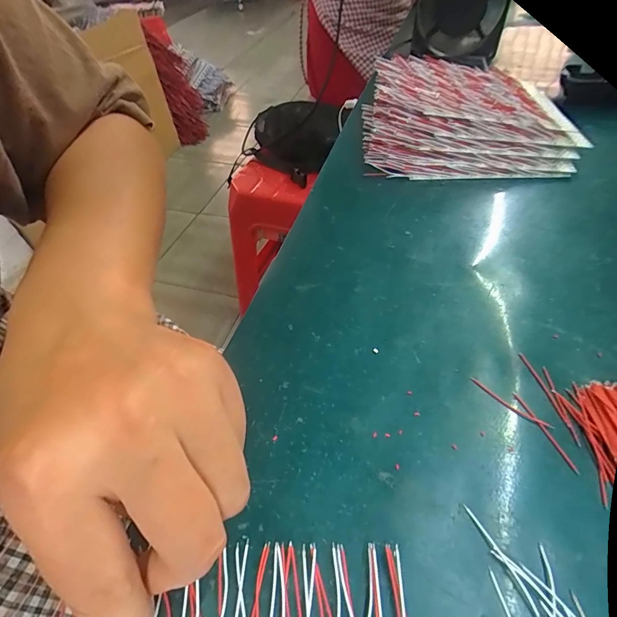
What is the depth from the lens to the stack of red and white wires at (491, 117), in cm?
37.8
